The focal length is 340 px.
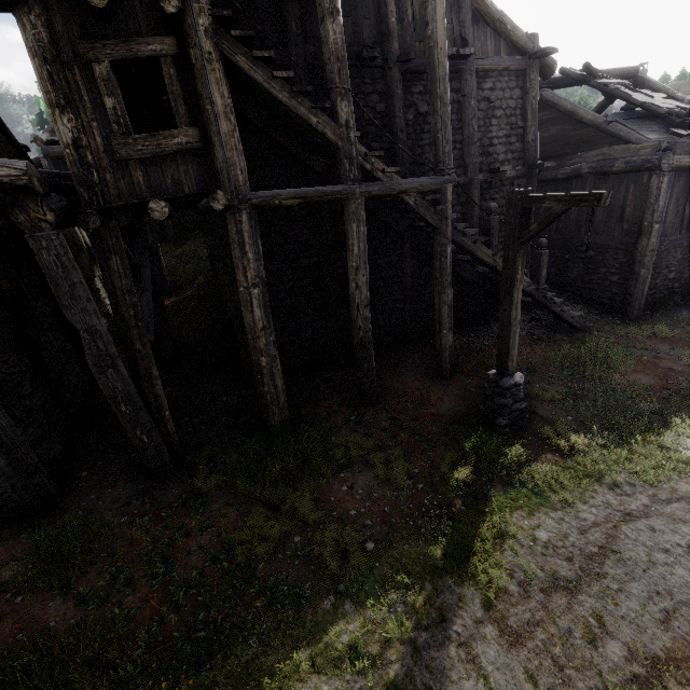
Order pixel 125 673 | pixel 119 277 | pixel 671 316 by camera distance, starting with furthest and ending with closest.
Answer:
1. pixel 671 316
2. pixel 119 277
3. pixel 125 673

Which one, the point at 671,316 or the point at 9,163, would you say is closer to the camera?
the point at 9,163

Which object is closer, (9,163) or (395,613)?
(395,613)

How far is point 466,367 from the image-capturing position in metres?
10.1

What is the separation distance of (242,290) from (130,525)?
14.9ft

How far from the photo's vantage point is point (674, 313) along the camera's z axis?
39.8 ft

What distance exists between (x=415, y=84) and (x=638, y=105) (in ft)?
27.3

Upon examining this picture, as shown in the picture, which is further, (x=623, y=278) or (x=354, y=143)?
(x=623, y=278)

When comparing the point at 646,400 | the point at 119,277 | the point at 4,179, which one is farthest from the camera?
the point at 646,400

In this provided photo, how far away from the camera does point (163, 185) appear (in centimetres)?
589

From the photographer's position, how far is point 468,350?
35.6 ft

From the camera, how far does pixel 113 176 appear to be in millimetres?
5574

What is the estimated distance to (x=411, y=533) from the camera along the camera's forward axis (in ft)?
17.2

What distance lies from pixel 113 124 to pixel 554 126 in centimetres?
1505

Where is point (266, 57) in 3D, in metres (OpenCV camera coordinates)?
(-1.31, -4.83, 5.80)

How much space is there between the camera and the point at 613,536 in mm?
4957

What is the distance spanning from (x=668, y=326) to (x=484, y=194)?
7396 mm

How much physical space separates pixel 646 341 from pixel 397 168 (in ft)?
31.4

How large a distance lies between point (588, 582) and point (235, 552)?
4833 mm

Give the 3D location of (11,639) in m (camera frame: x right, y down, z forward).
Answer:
(-4.21, 3.72, 4.36)

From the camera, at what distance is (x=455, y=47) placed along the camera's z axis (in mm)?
8586

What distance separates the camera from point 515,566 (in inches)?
184

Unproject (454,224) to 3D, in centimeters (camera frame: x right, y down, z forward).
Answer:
(263, -289, 829)
